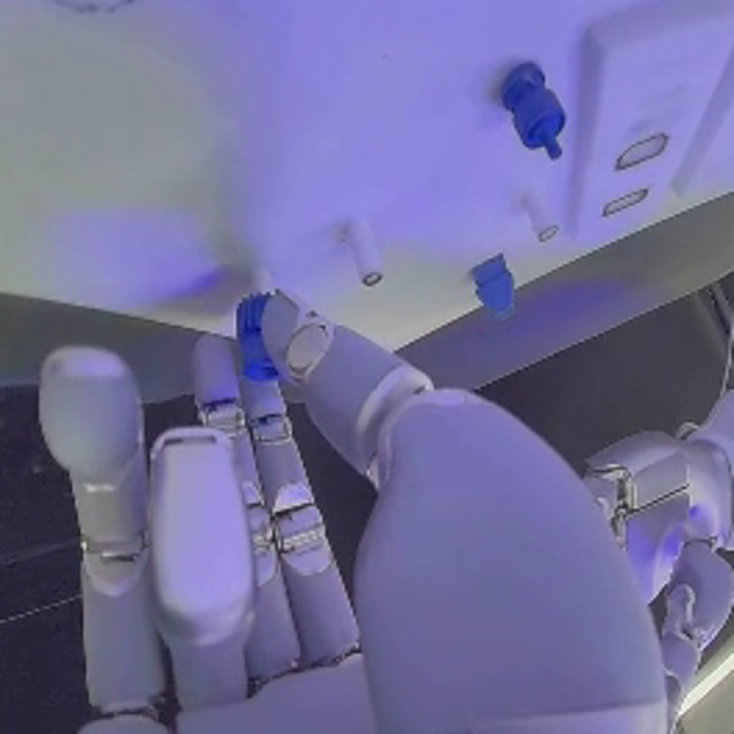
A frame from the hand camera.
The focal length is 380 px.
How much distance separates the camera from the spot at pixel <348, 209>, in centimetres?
12.7 centimetres
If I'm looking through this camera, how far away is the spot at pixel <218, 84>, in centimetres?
7.1 centimetres
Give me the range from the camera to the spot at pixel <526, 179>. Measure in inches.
5.5 inches
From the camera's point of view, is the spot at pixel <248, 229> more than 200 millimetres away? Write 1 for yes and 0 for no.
0
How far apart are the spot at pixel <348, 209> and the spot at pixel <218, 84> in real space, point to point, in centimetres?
6.2 centimetres
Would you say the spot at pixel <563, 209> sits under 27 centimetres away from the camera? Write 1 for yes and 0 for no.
1
